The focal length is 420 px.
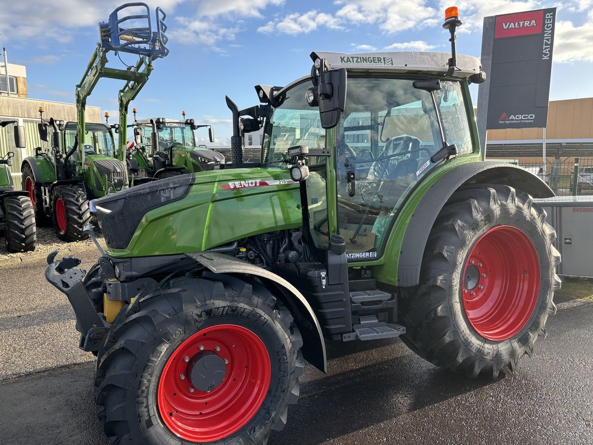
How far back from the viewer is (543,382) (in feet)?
11.0

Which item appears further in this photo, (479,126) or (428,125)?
(479,126)

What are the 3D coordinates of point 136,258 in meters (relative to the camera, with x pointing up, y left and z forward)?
(-0.24, 1.08, 2.86)

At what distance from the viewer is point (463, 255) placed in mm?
3141

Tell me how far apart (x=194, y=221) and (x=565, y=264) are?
4.87 m

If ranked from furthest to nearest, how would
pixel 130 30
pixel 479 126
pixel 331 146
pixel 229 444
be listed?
1. pixel 130 30
2. pixel 479 126
3. pixel 331 146
4. pixel 229 444

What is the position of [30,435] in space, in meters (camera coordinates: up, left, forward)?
(-1.41, 1.76, 2.80)

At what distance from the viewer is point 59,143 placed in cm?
984

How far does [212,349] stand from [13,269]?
20.3ft

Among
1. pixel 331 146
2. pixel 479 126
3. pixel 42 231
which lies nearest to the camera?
pixel 331 146

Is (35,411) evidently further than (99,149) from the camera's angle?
No

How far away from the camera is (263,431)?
251 centimetres

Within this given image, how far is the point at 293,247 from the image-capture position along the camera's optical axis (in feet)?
10.6

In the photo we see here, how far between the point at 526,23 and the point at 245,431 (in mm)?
7971

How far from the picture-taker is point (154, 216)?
281 centimetres

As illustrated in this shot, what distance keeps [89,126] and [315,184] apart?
9979mm

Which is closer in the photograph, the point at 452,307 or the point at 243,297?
the point at 243,297

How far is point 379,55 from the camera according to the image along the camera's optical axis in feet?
9.99

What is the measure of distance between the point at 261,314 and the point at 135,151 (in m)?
13.2

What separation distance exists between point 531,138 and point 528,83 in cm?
2242

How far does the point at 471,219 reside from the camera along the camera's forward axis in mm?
3148

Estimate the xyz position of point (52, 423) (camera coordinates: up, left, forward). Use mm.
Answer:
(-1392, 1686, 2928)

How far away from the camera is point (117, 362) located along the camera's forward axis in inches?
88.8
